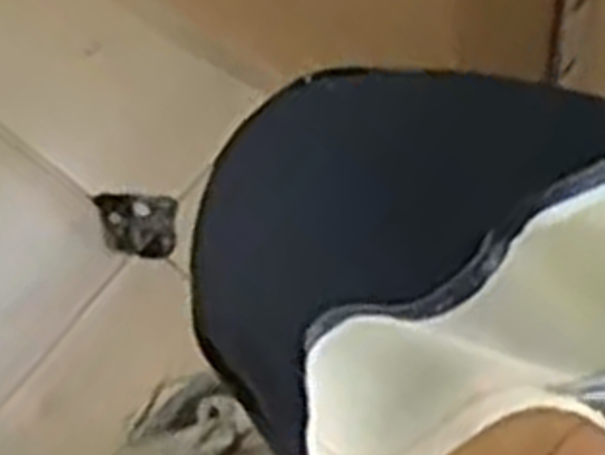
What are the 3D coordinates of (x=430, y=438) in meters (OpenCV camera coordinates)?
(0.035, 0.058, 0.405)

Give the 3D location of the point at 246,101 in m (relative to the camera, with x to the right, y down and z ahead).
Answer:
(-0.040, -0.093, 1.114)

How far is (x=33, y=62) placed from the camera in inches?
44.80

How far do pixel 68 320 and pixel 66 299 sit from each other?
16 millimetres

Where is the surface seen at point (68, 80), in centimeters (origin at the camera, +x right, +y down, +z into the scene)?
(-17.2, -10.9, 113.5)

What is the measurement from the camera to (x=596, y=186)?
38.6 cm

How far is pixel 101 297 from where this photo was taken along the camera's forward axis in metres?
1.091

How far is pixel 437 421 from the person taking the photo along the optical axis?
0.405 metres

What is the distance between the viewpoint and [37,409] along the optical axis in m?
1.082

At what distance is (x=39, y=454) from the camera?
1.072m

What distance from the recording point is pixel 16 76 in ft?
3.730

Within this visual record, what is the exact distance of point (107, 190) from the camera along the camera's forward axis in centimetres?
111.4

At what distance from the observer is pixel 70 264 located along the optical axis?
1.103 m
